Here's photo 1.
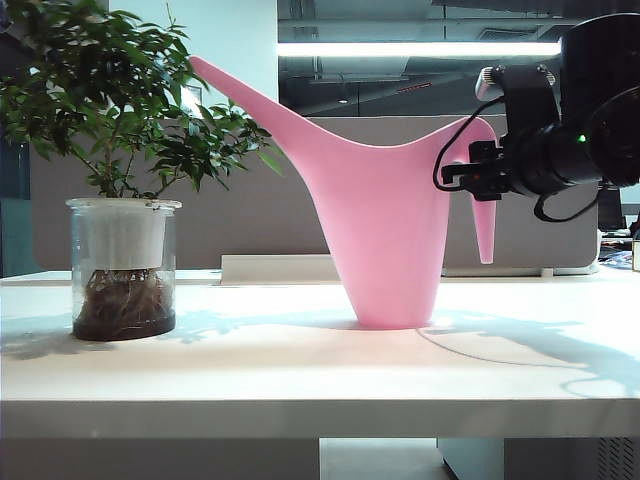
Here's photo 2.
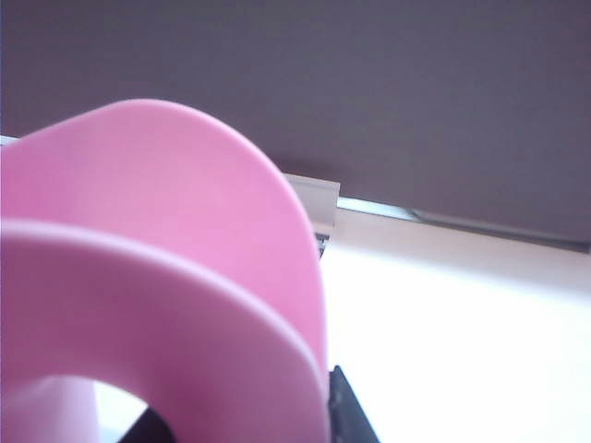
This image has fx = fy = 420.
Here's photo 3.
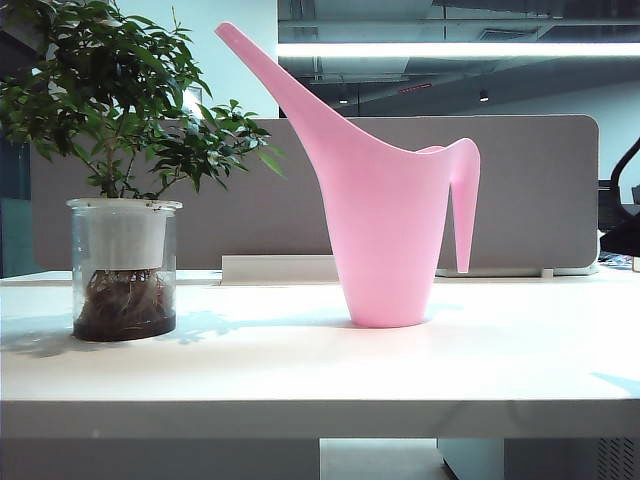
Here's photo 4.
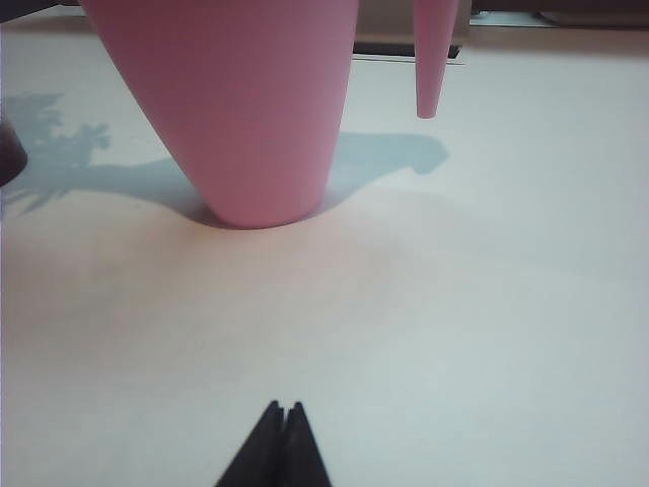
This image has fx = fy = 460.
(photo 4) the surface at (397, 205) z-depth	32.7 cm
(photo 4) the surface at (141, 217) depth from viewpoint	33.9 cm
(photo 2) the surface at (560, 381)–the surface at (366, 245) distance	22.9 cm
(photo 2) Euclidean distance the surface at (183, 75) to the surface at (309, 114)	16.4 cm
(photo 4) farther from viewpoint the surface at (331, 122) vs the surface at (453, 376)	the surface at (331, 122)
